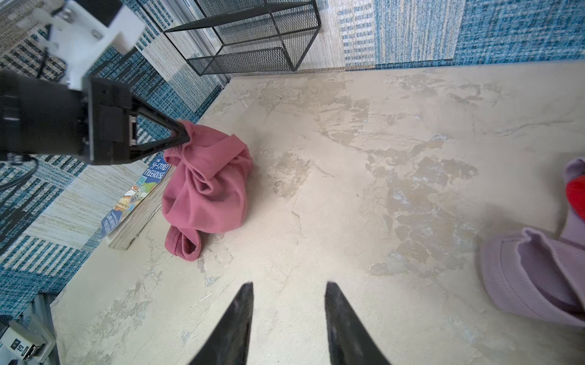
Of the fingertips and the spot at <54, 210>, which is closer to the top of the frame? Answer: the spot at <54, 210>
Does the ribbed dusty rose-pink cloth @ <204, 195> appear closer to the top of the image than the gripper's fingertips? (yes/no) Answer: yes
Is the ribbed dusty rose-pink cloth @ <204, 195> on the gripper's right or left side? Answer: left
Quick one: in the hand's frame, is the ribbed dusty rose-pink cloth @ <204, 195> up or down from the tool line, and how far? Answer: 6.1cm down
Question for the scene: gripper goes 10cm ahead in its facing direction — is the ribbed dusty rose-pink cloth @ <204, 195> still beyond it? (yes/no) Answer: yes
